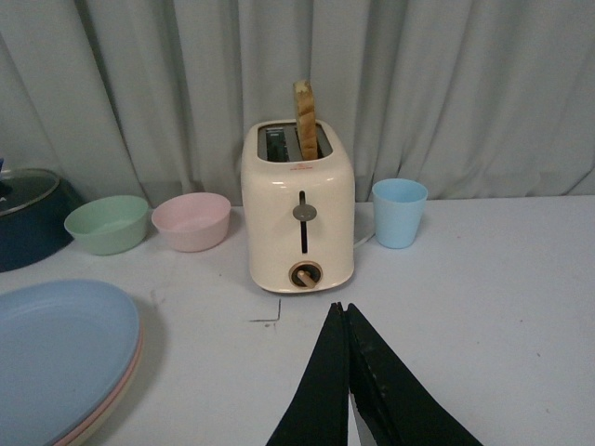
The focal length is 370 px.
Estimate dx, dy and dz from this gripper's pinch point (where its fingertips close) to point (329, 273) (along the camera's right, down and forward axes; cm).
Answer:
(3.0, 3.2, 34.0)

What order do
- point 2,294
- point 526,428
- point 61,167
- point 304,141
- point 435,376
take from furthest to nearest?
1. point 61,167
2. point 2,294
3. point 304,141
4. point 435,376
5. point 526,428

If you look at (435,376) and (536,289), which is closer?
(435,376)

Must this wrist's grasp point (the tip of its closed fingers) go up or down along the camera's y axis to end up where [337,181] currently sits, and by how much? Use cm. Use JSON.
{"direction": "up", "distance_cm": 7.1}

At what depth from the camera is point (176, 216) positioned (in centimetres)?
60.5

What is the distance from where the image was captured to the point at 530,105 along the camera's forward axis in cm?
55.3

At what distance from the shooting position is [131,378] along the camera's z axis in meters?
0.344

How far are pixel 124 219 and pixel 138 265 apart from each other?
127mm

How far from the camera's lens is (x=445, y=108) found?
21.77 inches

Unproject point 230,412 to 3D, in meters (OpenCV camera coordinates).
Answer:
(-0.062, 0.169, 0.336)

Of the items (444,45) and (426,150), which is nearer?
(444,45)

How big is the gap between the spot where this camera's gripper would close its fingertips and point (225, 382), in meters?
0.303

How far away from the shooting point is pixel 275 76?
0.515m

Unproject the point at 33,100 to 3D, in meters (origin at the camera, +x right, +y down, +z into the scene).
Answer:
(-0.376, -0.181, 0.522)

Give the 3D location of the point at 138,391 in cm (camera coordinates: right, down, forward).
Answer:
(-15.4, 16.0, 35.7)

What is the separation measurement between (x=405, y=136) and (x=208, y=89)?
0.303m

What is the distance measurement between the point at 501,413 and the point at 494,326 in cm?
10.9

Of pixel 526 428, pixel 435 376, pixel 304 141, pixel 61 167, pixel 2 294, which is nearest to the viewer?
pixel 526 428

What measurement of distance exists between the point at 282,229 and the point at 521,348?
0.283m

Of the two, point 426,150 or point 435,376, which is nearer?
point 435,376

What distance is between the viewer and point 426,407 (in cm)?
6.3

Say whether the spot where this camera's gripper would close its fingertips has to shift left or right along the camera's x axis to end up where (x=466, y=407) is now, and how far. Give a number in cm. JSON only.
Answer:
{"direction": "right", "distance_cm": 14.6}

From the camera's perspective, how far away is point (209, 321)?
432 mm

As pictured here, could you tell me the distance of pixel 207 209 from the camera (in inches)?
24.35

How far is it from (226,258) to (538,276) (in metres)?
0.425

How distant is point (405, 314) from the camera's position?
0.435 metres

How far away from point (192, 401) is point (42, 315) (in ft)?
0.777
